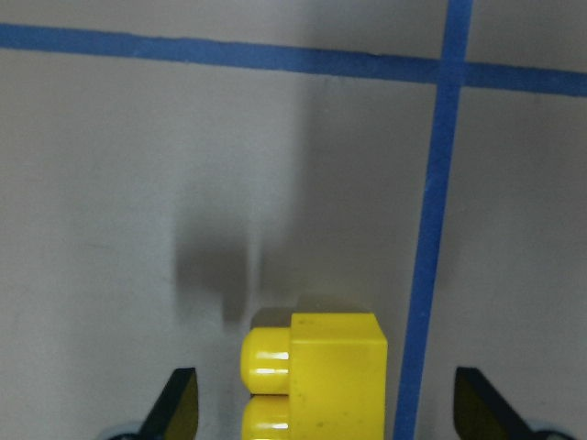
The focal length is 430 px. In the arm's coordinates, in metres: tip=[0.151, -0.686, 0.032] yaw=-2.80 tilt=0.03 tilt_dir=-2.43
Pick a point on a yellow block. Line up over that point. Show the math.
Yellow block: at (326, 361)
Going straight down, the gripper lands at: (327, 368)
Gap right in the image ≈ -0.001 m
Gap up in the image ≈ 0.003 m
Image right, in the arm's axes = (cos(yaw), sin(yaw)) = (cos(-2.80), sin(-2.80)) = (-0.942, -0.335)
Image up, in the arm's axes = (-sin(yaw), cos(yaw)) = (0.335, -0.942)
Move = gap right × image right + gap up × image up = -0.001 × (-0.942, -0.335) + 0.003 × (0.335, -0.942) = (0.002, -0.002) m
Target = tip + move = (0.151, -0.686) + (0.002, -0.002) = (0.153, -0.688) m
Length of the move = √(0.002² + (-0.002)²) = 0.003 m
Lined up before moving (within 0.02 m)? 0.003 < 0.02, so yes
